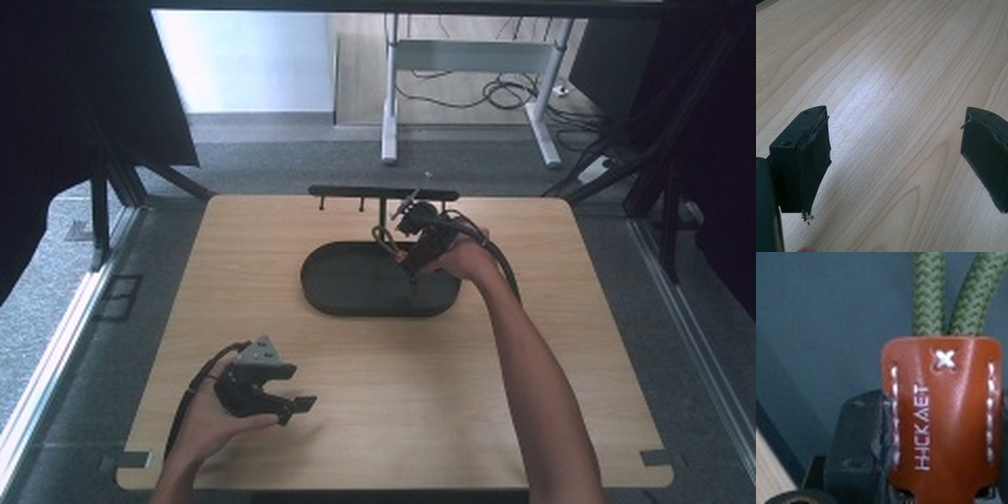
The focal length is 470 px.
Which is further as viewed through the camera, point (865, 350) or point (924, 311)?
point (865, 350)

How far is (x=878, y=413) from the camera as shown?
92mm

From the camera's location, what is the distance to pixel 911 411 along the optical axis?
0.096m

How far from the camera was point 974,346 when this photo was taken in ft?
0.307

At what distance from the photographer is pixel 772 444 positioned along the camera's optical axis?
205 millimetres

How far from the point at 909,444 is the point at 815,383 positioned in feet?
0.390

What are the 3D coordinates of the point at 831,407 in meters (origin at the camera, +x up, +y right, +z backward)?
(-0.013, -0.022, -0.208)

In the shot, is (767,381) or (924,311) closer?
(924,311)

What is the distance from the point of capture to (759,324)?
0.701 feet

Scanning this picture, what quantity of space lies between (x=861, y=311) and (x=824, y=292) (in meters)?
0.019

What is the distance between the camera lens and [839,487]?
0.073 meters

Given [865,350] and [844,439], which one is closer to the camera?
[844,439]

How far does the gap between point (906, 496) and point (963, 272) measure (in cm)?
14.4

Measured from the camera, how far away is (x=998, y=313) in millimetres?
213

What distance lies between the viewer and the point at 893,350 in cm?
9.7

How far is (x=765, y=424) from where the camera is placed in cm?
20.6

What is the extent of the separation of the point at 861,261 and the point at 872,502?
16.1 centimetres

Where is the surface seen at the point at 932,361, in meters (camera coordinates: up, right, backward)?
(0.003, 0.010, -0.094)

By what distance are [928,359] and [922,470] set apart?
22 millimetres

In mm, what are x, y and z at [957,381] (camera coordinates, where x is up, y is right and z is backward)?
(-1, 15, -94)

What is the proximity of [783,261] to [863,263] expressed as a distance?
0.119 ft
